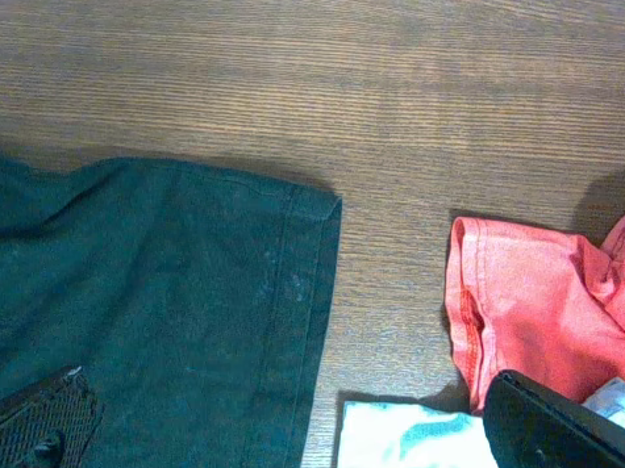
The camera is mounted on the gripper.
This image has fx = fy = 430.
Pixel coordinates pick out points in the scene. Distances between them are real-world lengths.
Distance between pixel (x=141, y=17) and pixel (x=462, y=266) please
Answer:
25.4 centimeters
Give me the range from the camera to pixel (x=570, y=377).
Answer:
26.4 centimeters
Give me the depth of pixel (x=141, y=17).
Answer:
26.2 centimeters
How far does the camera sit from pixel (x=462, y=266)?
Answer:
26.7 centimeters
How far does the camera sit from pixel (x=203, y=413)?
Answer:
24.1 centimeters
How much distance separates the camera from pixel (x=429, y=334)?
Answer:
26.4 centimeters
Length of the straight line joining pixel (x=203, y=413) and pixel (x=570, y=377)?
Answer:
21.9 centimeters
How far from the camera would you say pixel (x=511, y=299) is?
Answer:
26.8 centimeters
